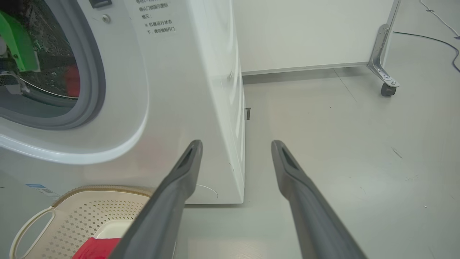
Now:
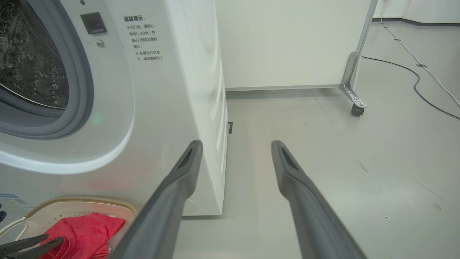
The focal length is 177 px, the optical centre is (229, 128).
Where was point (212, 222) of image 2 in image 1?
[233, 210]
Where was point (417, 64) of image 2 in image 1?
[455, 36]
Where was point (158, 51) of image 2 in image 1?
[170, 21]
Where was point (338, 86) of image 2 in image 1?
[366, 64]
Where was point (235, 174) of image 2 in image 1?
[255, 161]
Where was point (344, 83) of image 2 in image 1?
[373, 60]
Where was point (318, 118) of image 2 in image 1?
[343, 100]
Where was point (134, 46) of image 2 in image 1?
[143, 16]
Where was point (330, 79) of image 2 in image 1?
[356, 56]
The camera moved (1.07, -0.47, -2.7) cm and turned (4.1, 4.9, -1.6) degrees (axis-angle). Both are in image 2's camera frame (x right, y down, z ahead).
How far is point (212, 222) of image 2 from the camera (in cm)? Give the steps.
Same point in image 1: (233, 210)
Lens distortion: small
Without the rotation = (233, 210) rotated by (-4.1, -4.9, 1.6) degrees = (215, 226)
Parallax in y = 226 - 222 = 4 px, too small to triangulate
Depth ≈ 45.3 cm
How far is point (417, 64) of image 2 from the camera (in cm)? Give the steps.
Same point in image 1: (455, 36)
Lens distortion: too large to triangulate
Depth ≈ 111.4 cm
